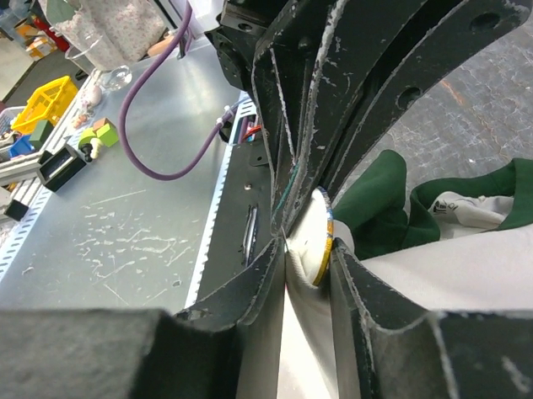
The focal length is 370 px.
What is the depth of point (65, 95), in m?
2.529
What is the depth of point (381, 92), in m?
0.123
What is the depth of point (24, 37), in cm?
388.5
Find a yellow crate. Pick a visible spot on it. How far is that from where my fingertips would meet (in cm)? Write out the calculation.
Where the fingertips would meet: at (306, 244), depth: about 15.0 cm
Yellow crate: at (52, 97), depth: about 258.2 cm
Ahead = object depth - fingertip depth = 258.2 - 15.0 = 243.2 cm
Right of the fingertips: about -184.0 cm
Down from the fingertips: about -77.7 cm
Straight-line distance = sqrt(ahead^2 + right^2 + down^2) = sqrt(243.2^2 + (-184.0)^2 + (-77.7)^2) = 314.7 cm
